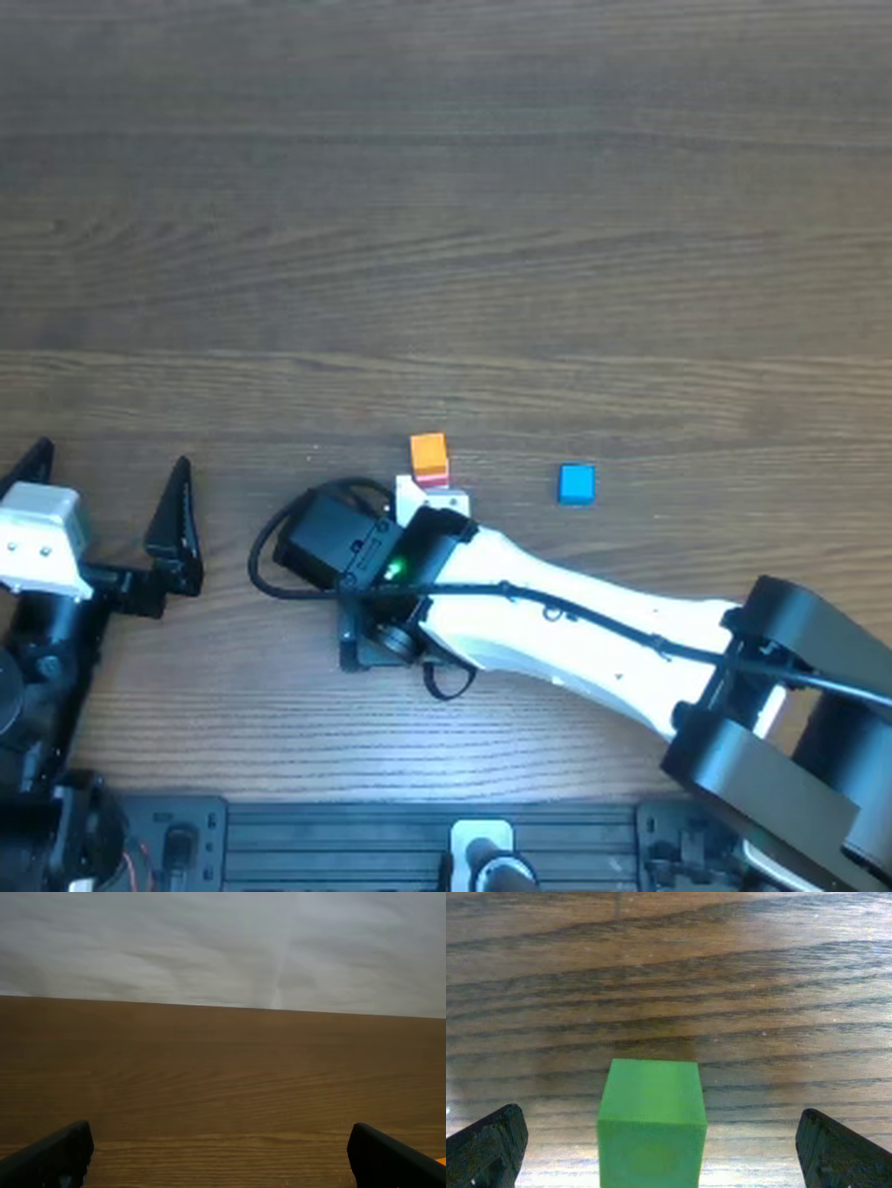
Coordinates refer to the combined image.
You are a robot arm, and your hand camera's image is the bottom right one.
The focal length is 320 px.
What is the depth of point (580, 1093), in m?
0.102
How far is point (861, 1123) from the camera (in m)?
0.106
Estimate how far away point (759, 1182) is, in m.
0.119
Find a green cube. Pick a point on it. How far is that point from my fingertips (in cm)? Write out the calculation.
Where the fingertips would meet: at (662, 1121), depth: about 9.8 cm
Green cube: at (648, 1126), depth: about 7.4 cm
Forward = object depth - fingertip depth = 7.4 - 9.8 = -2.4 cm
Right of the fingertips: about -0.3 cm
Down from the fingertips: about -0.6 cm
Distance = sqrt(forward^2 + right^2 + down^2) = sqrt((-2.4)^2 + (-0.3)^2 + (-0.6)^2) = 2.5 cm
